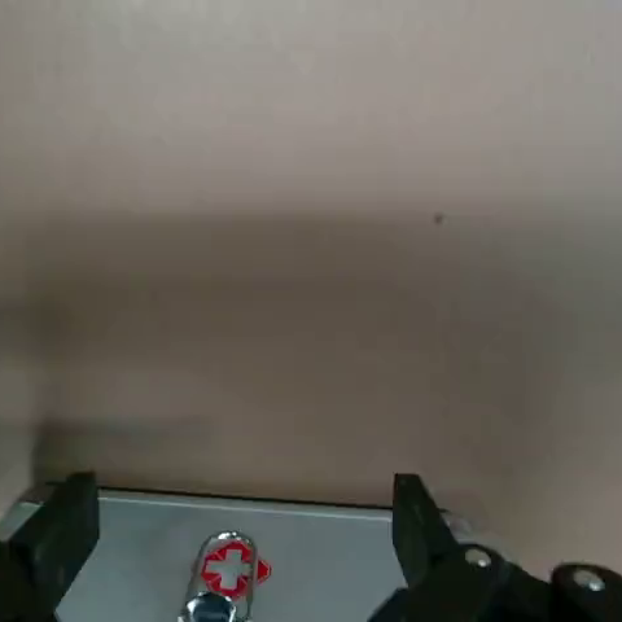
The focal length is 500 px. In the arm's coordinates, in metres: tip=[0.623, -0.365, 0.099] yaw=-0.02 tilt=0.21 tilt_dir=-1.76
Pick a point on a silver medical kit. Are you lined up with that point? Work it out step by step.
Silver medical kit: pixel (301, 557)
Where the gripper would land: (269, 353)
Error right in the picture: about 0.017 m
Error up in the picture: about -0.086 m
Picture right, in the arm's axes = (cos(yaw), sin(yaw)) = (cos(-0.02), sin(-0.02)) = (1.000, -0.020)
Picture up, in the arm's axes = (-sin(yaw), cos(yaw)) = (0.020, 1.000)
Move = error right * picture right + error up * picture up = 0.017 * (1.000, -0.020) + (-0.086) * (0.020, 1.000) = (0.015, -0.086) m
New position = tip + move = (0.623, -0.365) + (0.015, -0.086) = (0.638, -0.451) m
Distance to move = sqrt(0.015^2 + (-0.086)^2) = 0.087 m
Lined up (within 0.02 m)? 0.087 >= 0.02, so no
